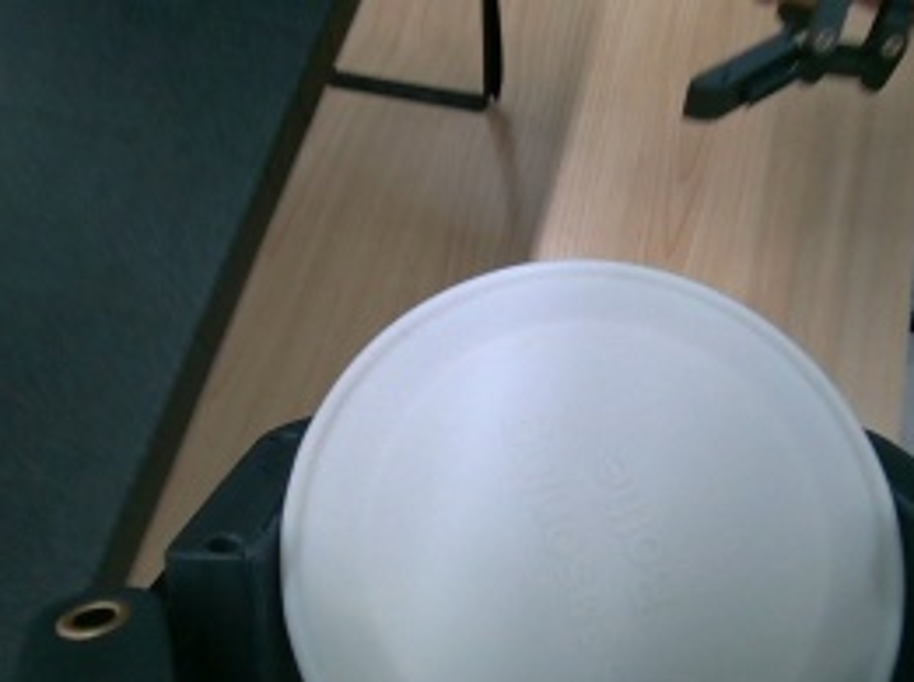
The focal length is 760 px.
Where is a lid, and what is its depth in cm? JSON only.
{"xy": [597, 547], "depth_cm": 7.9}
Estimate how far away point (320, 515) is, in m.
0.078
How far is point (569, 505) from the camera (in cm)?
7.9
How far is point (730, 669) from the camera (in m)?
0.075
